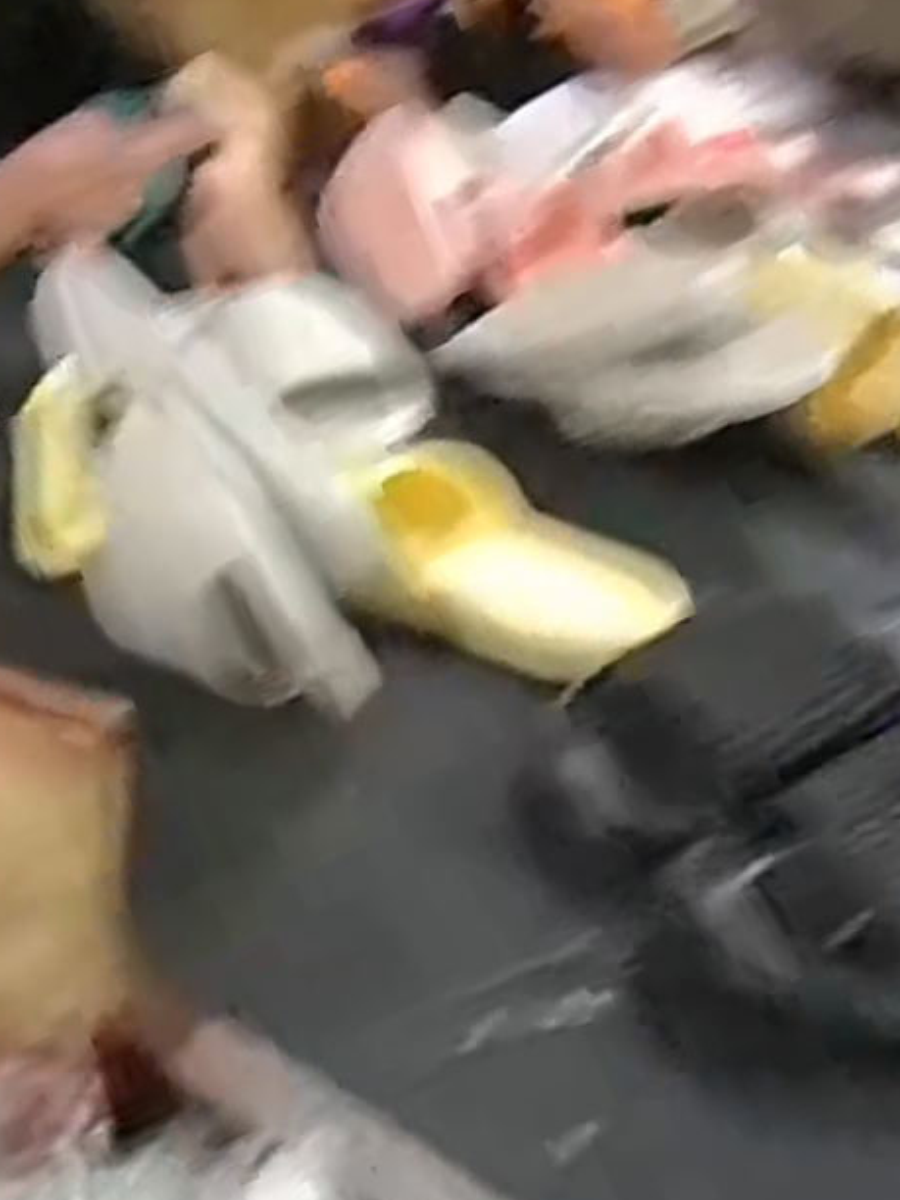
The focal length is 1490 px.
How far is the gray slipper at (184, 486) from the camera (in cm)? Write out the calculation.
Opposite edges: (124, 259), (235, 700)
Real span across the line of sight ≈ 21.1 cm
Span in pixels = √((235 - 124)² + (700 - 259)²) = 455 px
Distance = focal length × real span / span in pixels = 1490 × 21.1 / 455 = 69.1 cm
